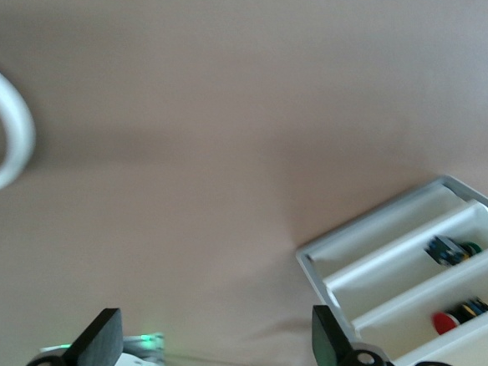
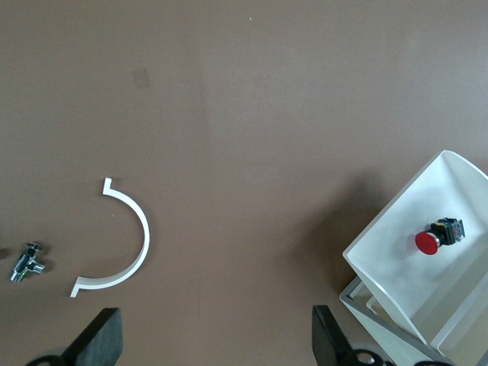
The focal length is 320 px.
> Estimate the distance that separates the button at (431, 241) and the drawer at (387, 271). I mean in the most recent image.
8.4 cm.
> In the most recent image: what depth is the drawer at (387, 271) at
52.1 cm.
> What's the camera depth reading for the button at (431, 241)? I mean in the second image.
51.4 cm.
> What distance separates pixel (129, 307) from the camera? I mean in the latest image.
54.3 cm.
